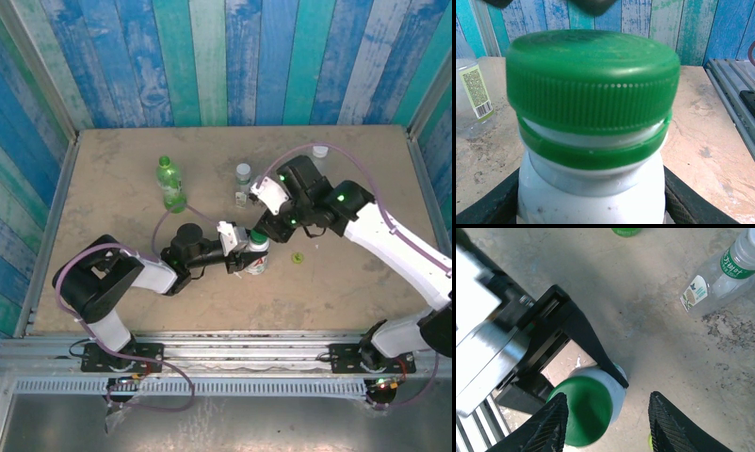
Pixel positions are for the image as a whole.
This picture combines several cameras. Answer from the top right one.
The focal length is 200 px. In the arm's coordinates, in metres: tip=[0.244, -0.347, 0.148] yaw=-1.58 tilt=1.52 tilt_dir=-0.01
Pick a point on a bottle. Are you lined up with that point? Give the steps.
Bottle: at (589, 193)
Going straight down, the gripper lands at: (591, 170)
Error right in the image ~ 0.001 m
Error up in the image ~ -0.029 m
Image right, in the arm's axes = (cos(yaw), sin(yaw)) = (cos(-1.58), sin(-1.58)) = (-0.009, -1.000)
Image up, in the arm's axes = (-sin(yaw), cos(yaw)) = (1.000, -0.009)
Move = error right * image right + error up * image up = 0.001 * (-0.009, -1.000) + (-0.029) * (1.000, -0.009) = (-0.029, -0.001) m
New position = tip + move = (0.244, -0.347) + (-0.029, -0.001) = (0.215, -0.348) m
Length of the move = sqrt((-0.029)**2 + (-0.001)**2) = 0.029 m
Lined up (within 0.02 m)? 0.029 >= 0.02, so no
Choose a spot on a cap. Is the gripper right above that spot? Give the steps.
Cap: at (592, 79)
Going straight down, the gripper lands at: (591, 170)
Error right in the image ~ 0.004 m
Error up in the image ~ -0.027 m, after correcting for the viewing angle (in raw pixels, the point is above the landing spot)
Image right, in the arm's axes = (cos(yaw), sin(yaw)) = (cos(-1.58), sin(-1.58)) = (-0.009, -1.000)
Image up, in the arm's axes = (-sin(yaw), cos(yaw)) = (1.000, -0.009)
Move = error right * image right + error up * image up = 0.004 * (-0.009, -1.000) + (-0.027) * (1.000, -0.009) = (-0.027, -0.004) m
New position = tip + move = (0.244, -0.347) + (-0.027, -0.004) = (0.217, -0.351) m
Length of the move = sqrt((-0.027)**2 + (-0.004)**2) = 0.027 m
Lined up (within 0.02 m)? 0.027 >= 0.02, so no
